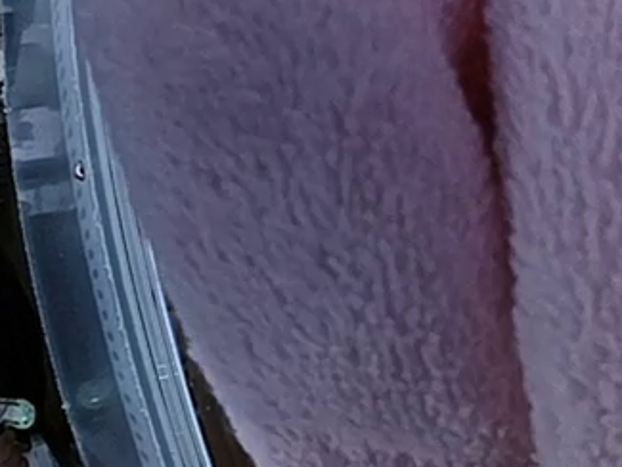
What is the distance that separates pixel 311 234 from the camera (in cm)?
6.4

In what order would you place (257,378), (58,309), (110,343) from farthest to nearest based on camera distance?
1. (58,309)
2. (110,343)
3. (257,378)

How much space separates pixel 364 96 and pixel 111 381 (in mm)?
354

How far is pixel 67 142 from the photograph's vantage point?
360 mm

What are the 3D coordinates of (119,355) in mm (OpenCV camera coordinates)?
(-101, 63, 328)

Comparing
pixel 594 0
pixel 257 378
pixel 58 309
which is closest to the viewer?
pixel 594 0

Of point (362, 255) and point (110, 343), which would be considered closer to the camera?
point (362, 255)

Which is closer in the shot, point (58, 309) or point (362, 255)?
point (362, 255)

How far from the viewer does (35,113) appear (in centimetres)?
47.8

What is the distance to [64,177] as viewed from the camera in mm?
388

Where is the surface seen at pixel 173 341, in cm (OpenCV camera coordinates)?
(-5.4, 4.2, 24.9)

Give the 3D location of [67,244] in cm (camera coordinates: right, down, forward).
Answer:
(-16.4, 0.8, 41.7)

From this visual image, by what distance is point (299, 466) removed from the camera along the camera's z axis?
7.1 centimetres

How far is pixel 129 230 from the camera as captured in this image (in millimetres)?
268

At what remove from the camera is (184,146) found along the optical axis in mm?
66

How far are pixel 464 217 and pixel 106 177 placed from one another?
0.823 ft

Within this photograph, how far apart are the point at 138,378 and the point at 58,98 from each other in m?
0.174

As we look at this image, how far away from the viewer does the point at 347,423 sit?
0.068 m

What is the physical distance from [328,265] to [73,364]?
527 mm

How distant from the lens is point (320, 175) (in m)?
0.063

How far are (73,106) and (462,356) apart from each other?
0.313 meters

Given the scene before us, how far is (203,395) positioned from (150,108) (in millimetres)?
181
